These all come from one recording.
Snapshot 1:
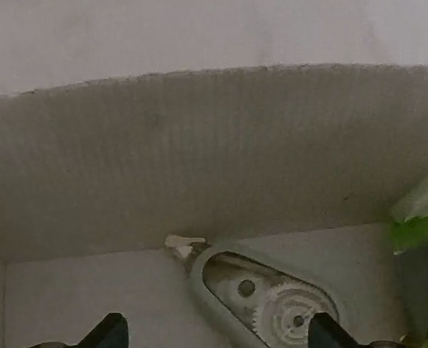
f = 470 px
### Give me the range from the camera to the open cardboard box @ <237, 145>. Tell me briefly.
Approximately 18.4cm.

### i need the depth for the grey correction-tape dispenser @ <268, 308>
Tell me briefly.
20.2cm from the camera.

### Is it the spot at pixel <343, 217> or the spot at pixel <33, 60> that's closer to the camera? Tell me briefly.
The spot at pixel <343, 217>, it seems.

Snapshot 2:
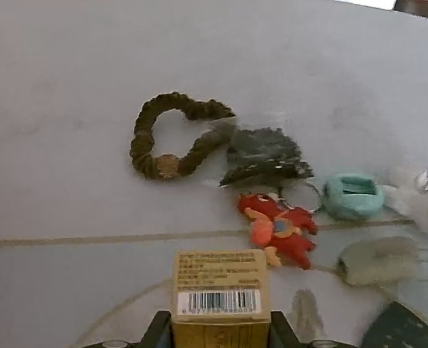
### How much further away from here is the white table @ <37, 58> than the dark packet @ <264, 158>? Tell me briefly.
by 8.3cm

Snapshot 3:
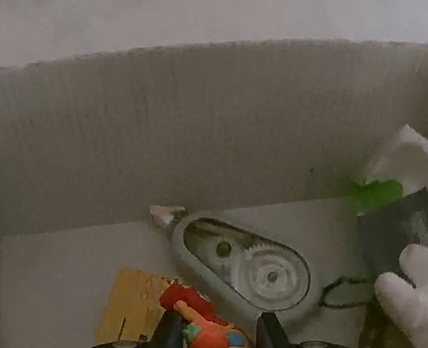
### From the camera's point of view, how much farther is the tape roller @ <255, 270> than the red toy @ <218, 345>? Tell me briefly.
8.4cm more distance.

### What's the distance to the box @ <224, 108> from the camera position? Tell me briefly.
It's about 20.9cm away.

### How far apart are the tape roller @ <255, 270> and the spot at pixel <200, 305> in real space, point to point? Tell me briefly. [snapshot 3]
Looks like 7.1cm.

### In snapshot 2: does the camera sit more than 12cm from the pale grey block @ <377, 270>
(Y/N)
Y

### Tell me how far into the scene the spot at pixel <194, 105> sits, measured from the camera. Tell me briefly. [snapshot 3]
Looks like 20.5cm.

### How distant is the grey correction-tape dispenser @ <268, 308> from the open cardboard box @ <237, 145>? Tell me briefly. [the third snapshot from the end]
It comes to 7.5cm.

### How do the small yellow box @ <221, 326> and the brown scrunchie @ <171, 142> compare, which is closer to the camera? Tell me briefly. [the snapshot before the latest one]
The small yellow box, it seems.

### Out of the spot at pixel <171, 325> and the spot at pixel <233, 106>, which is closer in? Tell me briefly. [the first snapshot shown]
The spot at pixel <233, 106> is nearer.

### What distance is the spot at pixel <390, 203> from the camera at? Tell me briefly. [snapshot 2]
27.3cm, roughly.

